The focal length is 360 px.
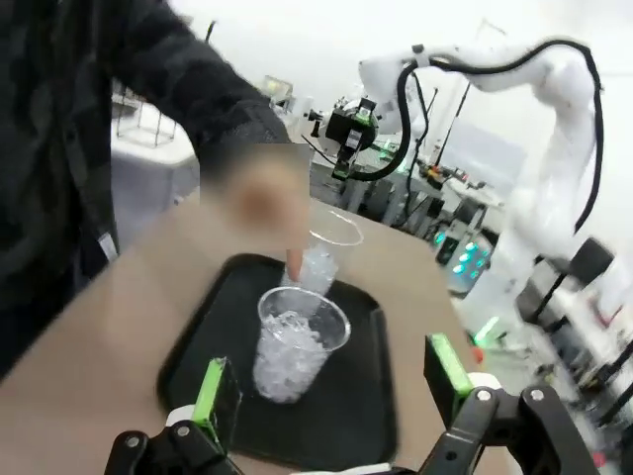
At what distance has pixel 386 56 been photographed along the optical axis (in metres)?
0.655

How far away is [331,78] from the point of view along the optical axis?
3.426 metres

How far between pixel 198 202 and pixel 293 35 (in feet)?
10.949

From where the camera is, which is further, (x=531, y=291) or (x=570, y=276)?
(x=531, y=291)

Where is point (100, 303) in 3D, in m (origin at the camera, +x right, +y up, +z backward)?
(-0.277, -0.059, -0.382)

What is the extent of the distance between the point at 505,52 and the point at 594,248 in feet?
8.445

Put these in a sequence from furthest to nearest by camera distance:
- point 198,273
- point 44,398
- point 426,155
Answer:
1. point 426,155
2. point 198,273
3. point 44,398

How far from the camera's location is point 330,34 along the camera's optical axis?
319.6cm

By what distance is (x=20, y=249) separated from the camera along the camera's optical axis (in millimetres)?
336

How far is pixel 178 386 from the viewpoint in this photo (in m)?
0.336

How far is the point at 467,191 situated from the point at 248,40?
271.0cm

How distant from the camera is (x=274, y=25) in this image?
3.172 m

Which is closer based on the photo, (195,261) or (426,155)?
(195,261)

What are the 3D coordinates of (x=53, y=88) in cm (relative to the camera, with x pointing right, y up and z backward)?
(-31.6, 19.6, -30.0)

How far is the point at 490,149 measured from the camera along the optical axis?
221.0 centimetres

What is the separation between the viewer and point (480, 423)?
8.3 cm

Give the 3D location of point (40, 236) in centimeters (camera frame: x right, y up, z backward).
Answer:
(-37.1, 2.6, -36.3)

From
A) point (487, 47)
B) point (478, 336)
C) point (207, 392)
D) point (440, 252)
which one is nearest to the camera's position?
point (207, 392)

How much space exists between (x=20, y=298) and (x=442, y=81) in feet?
12.404

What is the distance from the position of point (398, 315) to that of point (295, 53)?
138.58 inches

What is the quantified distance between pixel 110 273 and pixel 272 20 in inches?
144.93

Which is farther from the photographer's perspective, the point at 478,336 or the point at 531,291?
the point at 531,291

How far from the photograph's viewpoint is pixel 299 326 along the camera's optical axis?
1.231 ft
